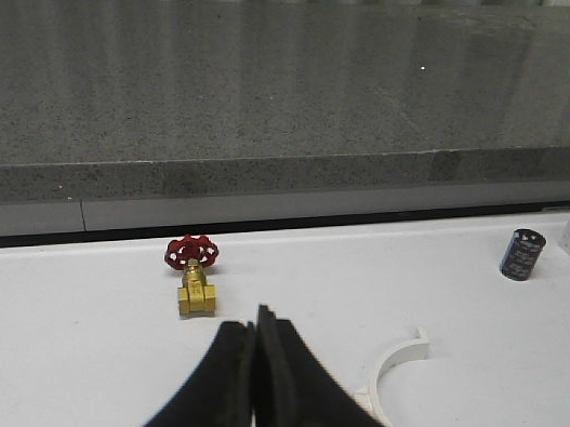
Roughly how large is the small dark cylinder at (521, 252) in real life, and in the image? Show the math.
Real span ≈ 5.2 cm
Edge pixels: (509, 278), (533, 230)
Apparent span = √((533 - 509)² + (278 - 230)²) = 54 px
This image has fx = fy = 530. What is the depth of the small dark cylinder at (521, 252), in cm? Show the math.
Distance = focal length × real span / apparent span = 530 × 5.2 / 54 = 51.0 cm
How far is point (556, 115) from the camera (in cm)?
63.1
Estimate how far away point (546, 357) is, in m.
0.457
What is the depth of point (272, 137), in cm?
55.8
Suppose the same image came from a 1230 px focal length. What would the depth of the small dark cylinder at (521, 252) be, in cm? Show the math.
Distance = focal length × real span / apparent span = 1230 × 5.2 / 54 = 118.4 cm
